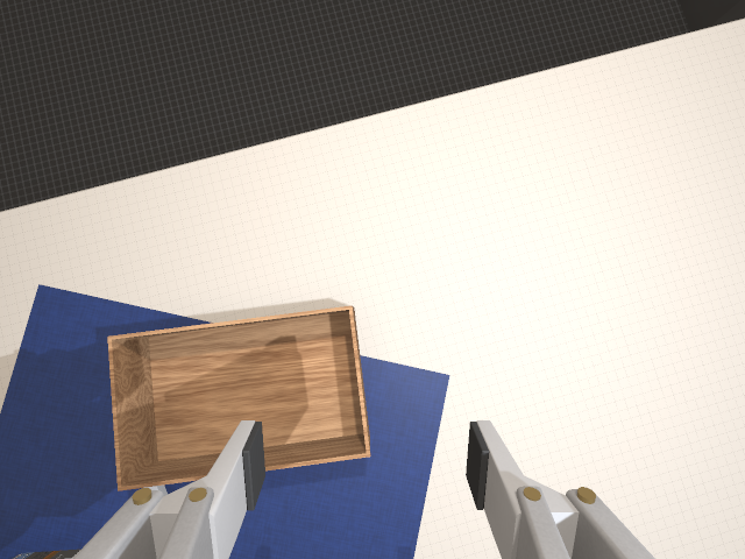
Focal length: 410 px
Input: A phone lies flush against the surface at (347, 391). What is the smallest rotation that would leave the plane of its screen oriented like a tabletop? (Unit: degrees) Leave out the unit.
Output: 0
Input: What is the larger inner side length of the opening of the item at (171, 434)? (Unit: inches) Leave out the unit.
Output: 7.7
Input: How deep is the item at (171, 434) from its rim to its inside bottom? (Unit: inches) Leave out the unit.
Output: 2.3
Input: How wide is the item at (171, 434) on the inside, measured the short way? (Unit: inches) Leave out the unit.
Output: 4.6
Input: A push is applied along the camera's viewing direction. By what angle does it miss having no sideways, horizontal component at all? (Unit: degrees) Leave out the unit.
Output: 5
